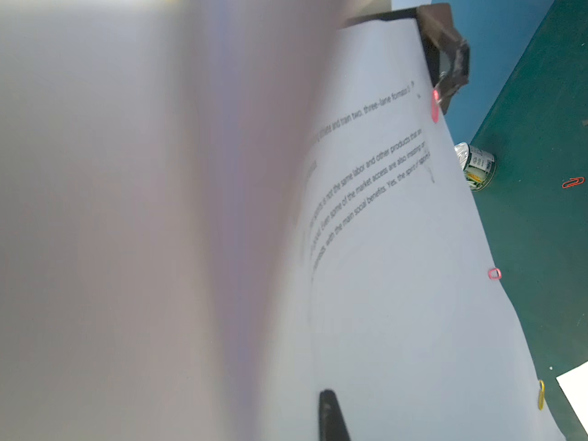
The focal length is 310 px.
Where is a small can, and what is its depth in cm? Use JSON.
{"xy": [475, 160], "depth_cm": 57.4}
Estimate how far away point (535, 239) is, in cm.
45.9
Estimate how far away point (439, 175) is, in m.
0.15
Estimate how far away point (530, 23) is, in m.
0.58
